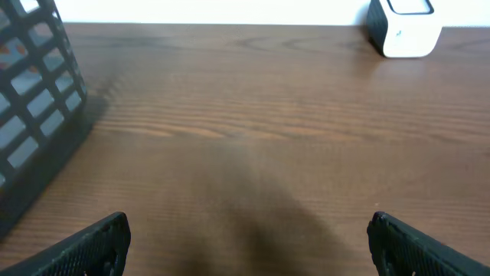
Could you tell me the side and height adjustment to line the gripper up with the grey slatted basket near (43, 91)? Answer in metres. Answer in a sentence.
=> To line the gripper up with the grey slatted basket, it should move 0.176 m left and 0.015 m up.
What distance along the pointing axis separates the jaws from the grey slatted basket? Answer in metres. Answer in a sentence.
=> Ignoring sideways offset, the grey slatted basket is ahead of the fingertips along the gripper's pointing direction by 0.138 m.
